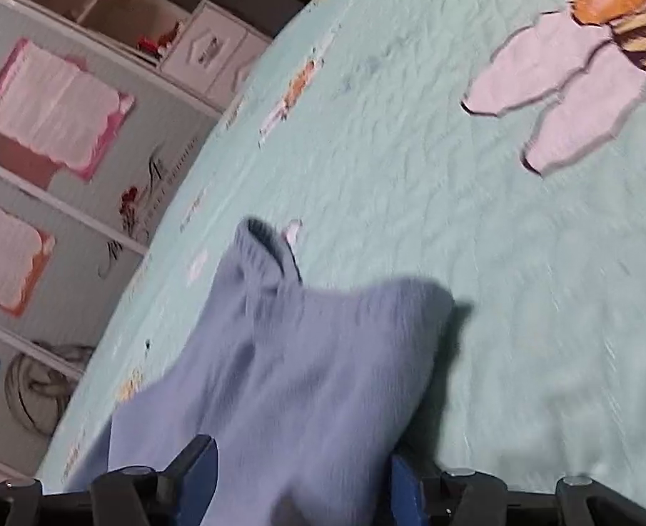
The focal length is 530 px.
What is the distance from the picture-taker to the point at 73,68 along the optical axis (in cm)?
206.2

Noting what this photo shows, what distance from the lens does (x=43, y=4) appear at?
2.092m

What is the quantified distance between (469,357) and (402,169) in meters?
0.145

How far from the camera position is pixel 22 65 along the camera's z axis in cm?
199.0

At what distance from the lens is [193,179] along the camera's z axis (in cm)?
125.8

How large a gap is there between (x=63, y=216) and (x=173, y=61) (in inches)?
33.10

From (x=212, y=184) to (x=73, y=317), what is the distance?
1722 millimetres

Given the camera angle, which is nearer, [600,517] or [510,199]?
[600,517]

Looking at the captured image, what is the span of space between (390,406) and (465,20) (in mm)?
269

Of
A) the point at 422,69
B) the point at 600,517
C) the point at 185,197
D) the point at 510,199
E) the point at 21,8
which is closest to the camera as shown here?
the point at 600,517

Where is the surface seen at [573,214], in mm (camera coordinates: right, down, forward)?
(75, -16, 147)

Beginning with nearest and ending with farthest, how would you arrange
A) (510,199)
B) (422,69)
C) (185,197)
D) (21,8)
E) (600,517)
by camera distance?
(600,517), (510,199), (422,69), (185,197), (21,8)

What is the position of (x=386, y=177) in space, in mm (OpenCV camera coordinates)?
(35, -47, 288)

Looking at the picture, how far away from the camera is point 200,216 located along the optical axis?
834mm

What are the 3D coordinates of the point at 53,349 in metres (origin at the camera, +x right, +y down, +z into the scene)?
(-1.277, 0.387, 2.277)

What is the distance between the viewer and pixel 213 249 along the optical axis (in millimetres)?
615

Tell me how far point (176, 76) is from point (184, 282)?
181.6 centimetres

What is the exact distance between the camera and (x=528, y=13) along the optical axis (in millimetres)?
238

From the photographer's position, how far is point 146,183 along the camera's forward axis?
7.438 feet

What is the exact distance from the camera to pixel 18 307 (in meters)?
2.194

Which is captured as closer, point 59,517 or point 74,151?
point 59,517

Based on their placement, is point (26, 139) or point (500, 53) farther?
point (26, 139)

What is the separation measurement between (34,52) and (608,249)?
8.176 ft
